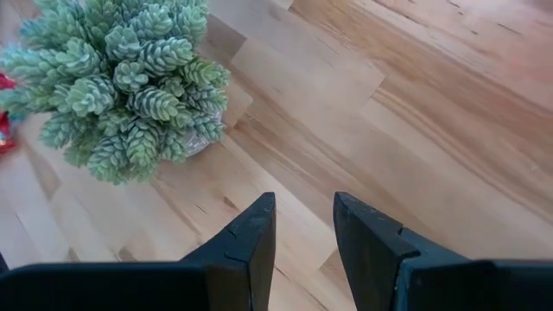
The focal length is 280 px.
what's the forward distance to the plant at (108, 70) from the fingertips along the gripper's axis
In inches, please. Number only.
3.4
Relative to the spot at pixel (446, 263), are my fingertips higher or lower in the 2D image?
higher
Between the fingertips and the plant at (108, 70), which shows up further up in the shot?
the plant at (108, 70)
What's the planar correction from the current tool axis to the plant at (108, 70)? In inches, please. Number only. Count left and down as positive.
[4.7, -1.7]
